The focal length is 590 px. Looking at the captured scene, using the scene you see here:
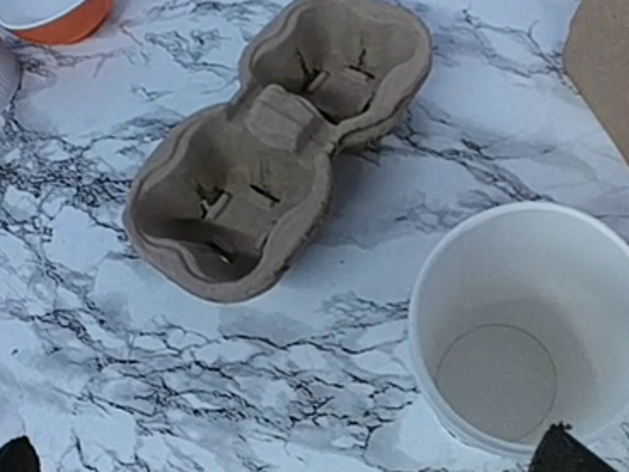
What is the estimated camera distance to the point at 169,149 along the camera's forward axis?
12.79 inches

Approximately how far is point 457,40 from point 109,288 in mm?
295

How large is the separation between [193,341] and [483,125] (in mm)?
226

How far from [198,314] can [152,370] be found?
0.043 m

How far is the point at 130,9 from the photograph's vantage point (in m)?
0.471

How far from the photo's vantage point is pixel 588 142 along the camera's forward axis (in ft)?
1.154

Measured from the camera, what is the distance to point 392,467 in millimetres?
287

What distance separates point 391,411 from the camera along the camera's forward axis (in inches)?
11.84

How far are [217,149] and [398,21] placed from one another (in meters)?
0.137

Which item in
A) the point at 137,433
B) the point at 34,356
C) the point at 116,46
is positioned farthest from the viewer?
the point at 116,46

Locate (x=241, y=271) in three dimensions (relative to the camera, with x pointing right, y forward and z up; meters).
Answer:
(-0.040, 0.321, -0.020)

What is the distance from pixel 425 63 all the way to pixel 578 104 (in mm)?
122

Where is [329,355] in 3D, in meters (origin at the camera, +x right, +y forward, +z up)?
(0.009, 0.318, -0.065)

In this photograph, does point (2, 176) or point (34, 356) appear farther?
point (2, 176)

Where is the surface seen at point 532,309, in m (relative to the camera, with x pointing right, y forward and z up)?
(0.105, 0.269, -0.036)

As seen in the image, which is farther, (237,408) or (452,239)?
(237,408)

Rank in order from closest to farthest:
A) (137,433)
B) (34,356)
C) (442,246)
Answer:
(442,246) < (137,433) < (34,356)

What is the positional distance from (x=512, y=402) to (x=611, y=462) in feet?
0.227

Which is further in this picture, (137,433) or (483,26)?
(483,26)

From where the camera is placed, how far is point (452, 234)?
0.663 ft

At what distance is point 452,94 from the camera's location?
0.383 metres

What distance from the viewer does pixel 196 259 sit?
0.301m

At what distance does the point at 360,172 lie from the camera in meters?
0.366
